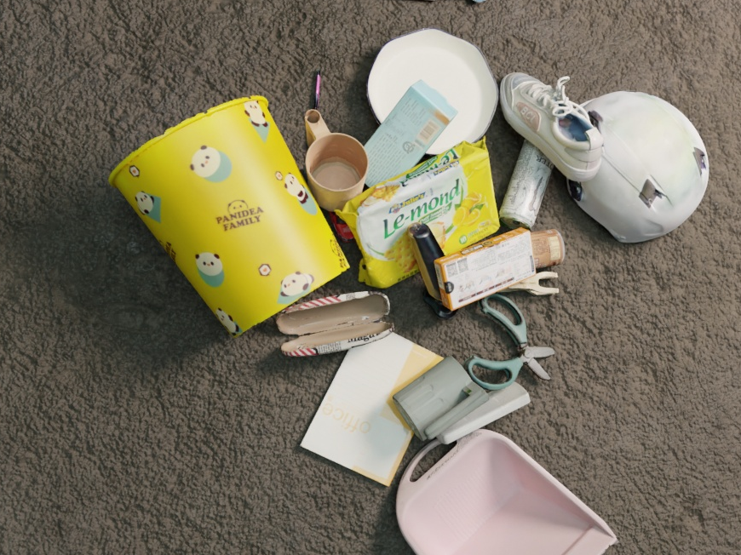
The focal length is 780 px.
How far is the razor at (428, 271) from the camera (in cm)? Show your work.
Edges: (422, 223), (443, 319)
Physical size across the line of sight ≈ 14.4 cm
Size in pixels = √((443 − 422)² + (319 − 223)²) = 98 px
Depth = focal length × physical size ÷ size in pixels = 780 × 14.4 ÷ 98 = 114.6 cm
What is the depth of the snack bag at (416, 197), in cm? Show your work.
Edges: (484, 139), (361, 282)
Physical size across the line of sight ≈ 27.8 cm
Size in pixels = √((484 − 361)² + (282 − 139)²) = 189 px
Depth = focal length × physical size ÷ size in pixels = 780 × 27.8 ÷ 189 = 114.7 cm
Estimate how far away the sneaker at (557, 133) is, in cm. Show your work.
Edges: (521, 72), (584, 181)
Physical size across the line of sight ≈ 19.3 cm
Size in pixels = √((584 − 521)² + (181 − 72)²) = 126 px
Depth = focal length × physical size ÷ size in pixels = 780 × 19.3 ÷ 126 = 119.5 cm
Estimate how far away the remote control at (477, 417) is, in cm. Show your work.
Edges: (437, 436), (526, 390)
Physical size across the line of sight ≈ 15.0 cm
Size in pixels = √((526 − 437)² + (436 − 390)²) = 100 px
Depth = focal length × physical size ÷ size in pixels = 780 × 15.0 ÷ 100 = 117.0 cm
